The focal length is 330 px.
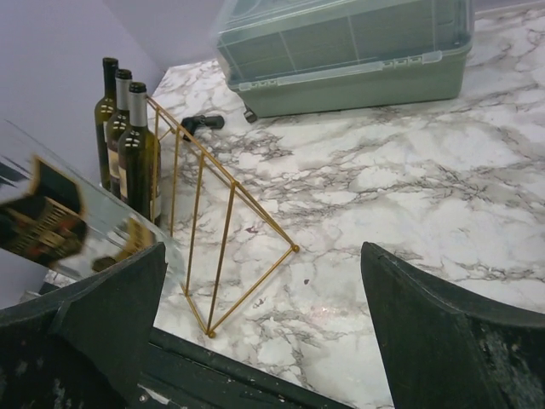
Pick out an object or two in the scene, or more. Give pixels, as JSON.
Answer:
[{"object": "wine rack", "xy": [232, 189]}]

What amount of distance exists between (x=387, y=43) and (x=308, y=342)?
449mm

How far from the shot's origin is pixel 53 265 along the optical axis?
0.877 ft

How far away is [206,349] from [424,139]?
1.608ft

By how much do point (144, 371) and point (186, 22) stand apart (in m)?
0.84

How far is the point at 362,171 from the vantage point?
56.5cm

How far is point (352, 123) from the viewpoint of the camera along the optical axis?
0.62 m

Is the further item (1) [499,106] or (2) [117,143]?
(2) [117,143]

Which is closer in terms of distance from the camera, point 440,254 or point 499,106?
point 440,254

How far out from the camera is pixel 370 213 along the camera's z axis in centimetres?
52.2

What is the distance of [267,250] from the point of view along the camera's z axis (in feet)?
1.86

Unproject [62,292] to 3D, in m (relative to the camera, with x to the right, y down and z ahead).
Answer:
(-0.059, 0.024, 0.092)

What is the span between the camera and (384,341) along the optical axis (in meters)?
0.12

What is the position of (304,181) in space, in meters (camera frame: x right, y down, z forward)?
(0.053, -0.045, 0.605)

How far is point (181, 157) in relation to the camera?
2.597 ft

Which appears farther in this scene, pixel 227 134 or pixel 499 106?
pixel 227 134

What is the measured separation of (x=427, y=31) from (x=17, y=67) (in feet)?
2.75

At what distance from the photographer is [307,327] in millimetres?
477
